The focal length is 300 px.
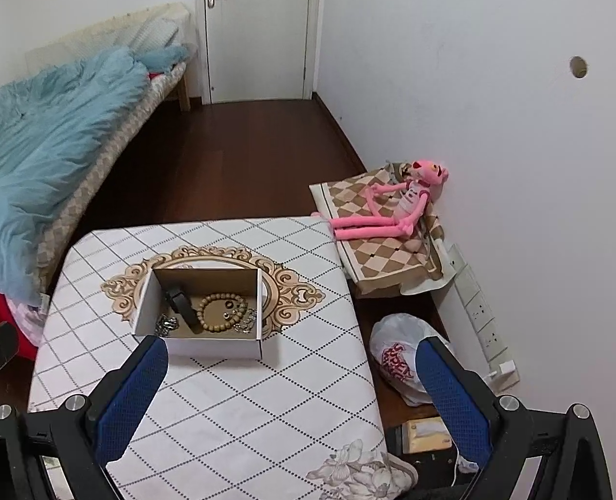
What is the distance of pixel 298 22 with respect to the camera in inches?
71.89

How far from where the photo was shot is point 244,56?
1979 millimetres

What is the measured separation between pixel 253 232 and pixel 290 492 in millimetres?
471

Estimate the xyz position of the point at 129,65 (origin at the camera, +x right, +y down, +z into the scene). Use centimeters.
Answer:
(-93.5, -99.9, 116.7)

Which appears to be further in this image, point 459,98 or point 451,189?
point 451,189

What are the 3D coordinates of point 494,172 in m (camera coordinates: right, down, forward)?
(0.464, -0.190, 0.619)

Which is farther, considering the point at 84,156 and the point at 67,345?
the point at 84,156

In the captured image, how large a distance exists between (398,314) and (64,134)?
3.953 ft

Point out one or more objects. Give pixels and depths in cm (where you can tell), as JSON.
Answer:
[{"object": "diamond-patterned cloth", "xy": [235, 413], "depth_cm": 35.8}, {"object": "wooden bead bracelet", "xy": [221, 312]}, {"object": "black watch-like band", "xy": [182, 304]}, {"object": "blue duvet", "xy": [2, 176]}, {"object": "pink plush toy", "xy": [391, 210], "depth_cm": 103.3}, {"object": "small open white cardboard box", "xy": [216, 346], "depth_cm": 37.5}]

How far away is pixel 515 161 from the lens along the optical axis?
54.3 cm

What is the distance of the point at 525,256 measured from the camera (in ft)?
1.788

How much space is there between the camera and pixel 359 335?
1.515ft

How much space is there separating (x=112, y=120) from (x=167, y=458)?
1.056m

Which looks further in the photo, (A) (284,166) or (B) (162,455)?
(A) (284,166)

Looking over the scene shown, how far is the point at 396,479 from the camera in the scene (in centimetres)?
31.6

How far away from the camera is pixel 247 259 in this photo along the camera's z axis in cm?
54.7

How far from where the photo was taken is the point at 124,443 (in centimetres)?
6.3

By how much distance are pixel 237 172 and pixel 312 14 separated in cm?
149.4
